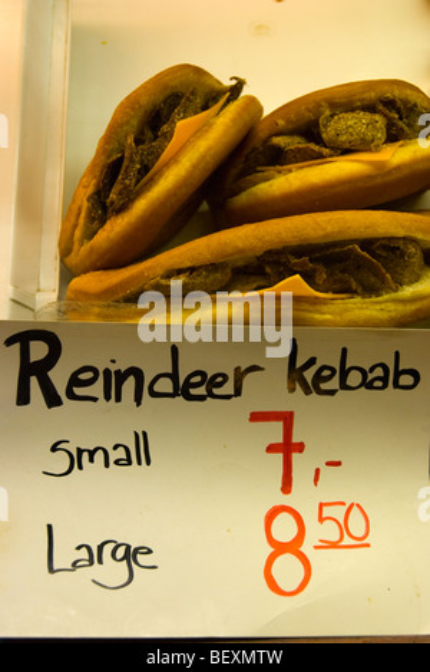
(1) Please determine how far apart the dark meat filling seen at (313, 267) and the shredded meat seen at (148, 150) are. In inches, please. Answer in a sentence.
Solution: The real-world distance between the dark meat filling seen at (313, 267) and the shredded meat seen at (148, 150) is approximately 5.3 inches.
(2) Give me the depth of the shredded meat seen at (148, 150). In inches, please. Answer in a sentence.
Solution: The photo places the shredded meat seen at (148, 150) at a depth of 20.4 inches.
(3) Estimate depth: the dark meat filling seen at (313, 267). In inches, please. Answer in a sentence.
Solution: In this image, the depth of the dark meat filling seen at (313, 267) is roughly 19.1 inches.
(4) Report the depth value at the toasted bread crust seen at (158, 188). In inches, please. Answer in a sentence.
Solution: The photo places the toasted bread crust seen at (158, 188) at a depth of 19.8 inches.
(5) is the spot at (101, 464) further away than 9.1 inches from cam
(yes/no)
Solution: yes
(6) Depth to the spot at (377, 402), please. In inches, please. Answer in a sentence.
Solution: By my estimate, the spot at (377, 402) is 20.3 inches from the camera.
